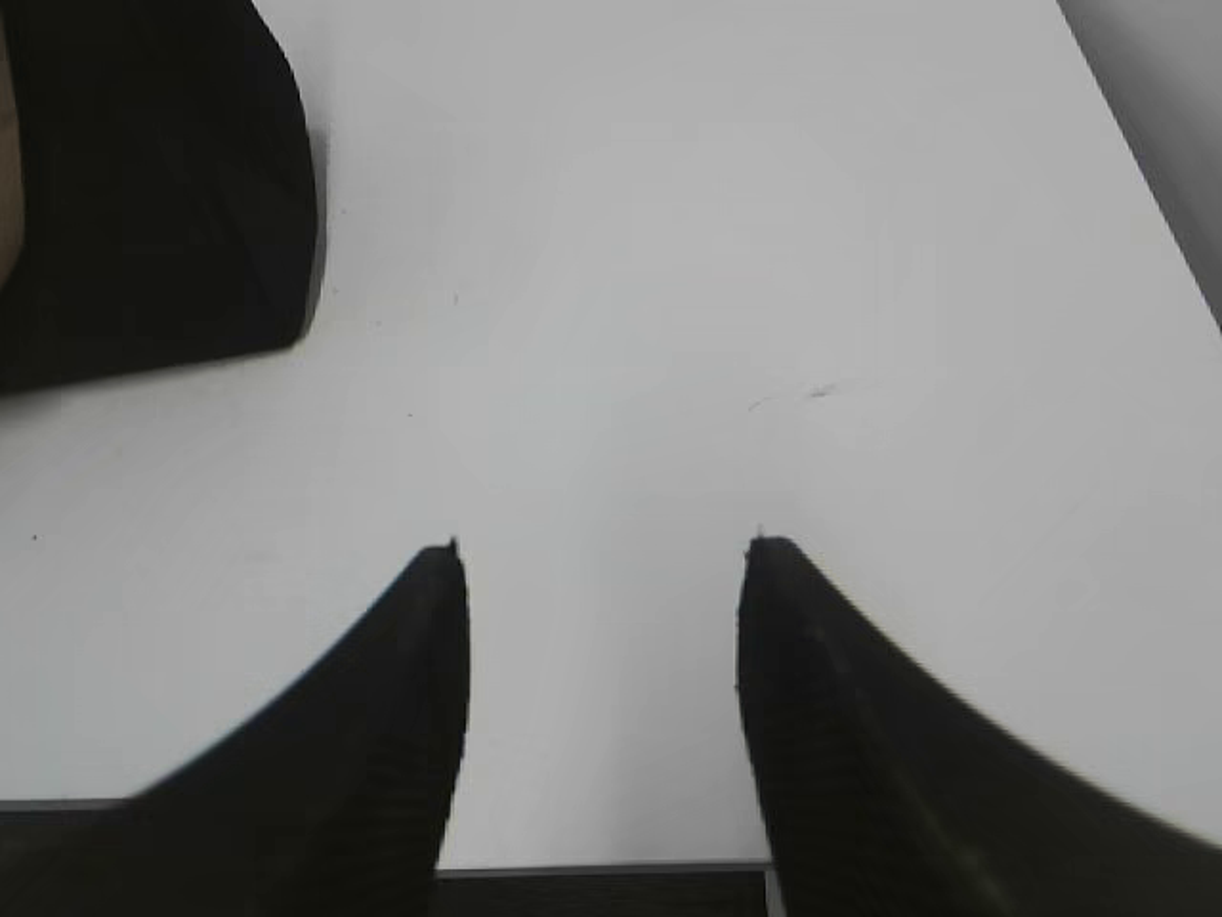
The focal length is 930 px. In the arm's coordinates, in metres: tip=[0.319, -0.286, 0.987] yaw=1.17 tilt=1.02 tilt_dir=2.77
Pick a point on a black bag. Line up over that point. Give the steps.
Black bag: at (155, 172)
Going straight down, the gripper lands at: (633, 878)
Offset right in the picture ≈ -0.166 m
Offset up in the picture ≈ 0.224 m
Picture right, in the arm's axes = (cos(yaw), sin(yaw)) = (cos(1.17), sin(1.17)) = (0.390, 0.921)
Picture up, in the arm's axes = (-sin(yaw), cos(yaw)) = (-0.921, 0.390)
Move = offset right × picture right + offset up × picture up = -0.166 × (0.390, 0.921) + 0.224 × (-0.921, 0.390) = (-0.271, -0.066) m
Target = tip + move = (0.319, -0.286) + (-0.271, -0.066) = (0.048, -0.352) m
Distance to move = √((-0.271)² + (-0.066)²) = 0.279 m
Lined up before the move (within 0.02 m)? 0.279 ≥ 0.02, so no
